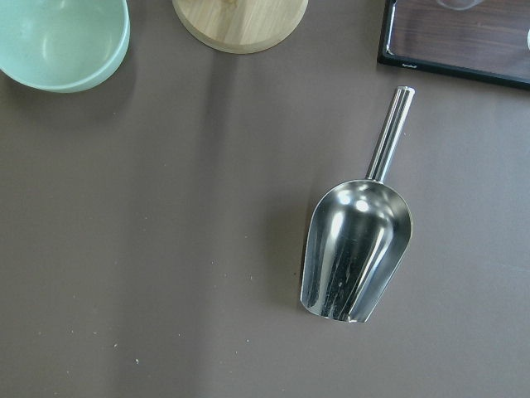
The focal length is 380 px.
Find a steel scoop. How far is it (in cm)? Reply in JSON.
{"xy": [359, 234], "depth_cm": 38.2}
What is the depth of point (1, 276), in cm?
38.8
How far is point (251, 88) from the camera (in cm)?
41.3
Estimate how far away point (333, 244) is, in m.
0.38
